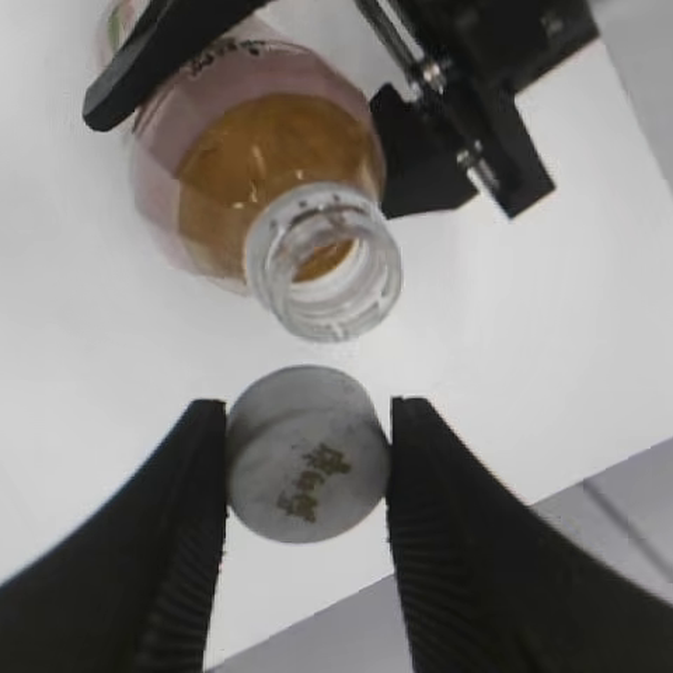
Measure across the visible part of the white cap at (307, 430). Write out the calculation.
True size ≈ 3.2 cm
Edge pixels: (307, 366), (307, 543)
Apparent size = 543 − 366 = 177 px
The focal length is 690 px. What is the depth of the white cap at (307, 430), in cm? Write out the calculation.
Distance from the camera = focal length × true size ÷ apparent size = 690 × 3.2 ÷ 177 = 12.5 cm
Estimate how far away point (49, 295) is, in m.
0.337
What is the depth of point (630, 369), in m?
0.531
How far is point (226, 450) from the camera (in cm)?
11.9
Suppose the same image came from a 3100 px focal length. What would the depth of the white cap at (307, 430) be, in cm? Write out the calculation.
Distance from the camera = focal length × true size ÷ apparent size = 3100 × 3.2 ÷ 177 = 56.0 cm
